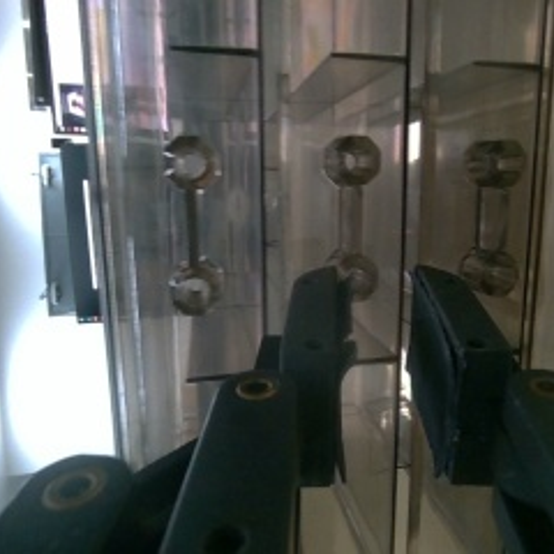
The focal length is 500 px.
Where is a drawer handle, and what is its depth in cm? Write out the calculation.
Pixel: (349, 213)
Endpoints: (352, 135), (352, 287)
Size in pixels = 287 - 135 = 152 px
Real size ≈ 3.0 cm
Depth = focal length × real size / size in pixels = 500 × 3.0 / 152 = 9.9 cm
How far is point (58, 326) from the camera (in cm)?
343.2
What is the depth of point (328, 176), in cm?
10.0
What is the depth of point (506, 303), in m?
0.127
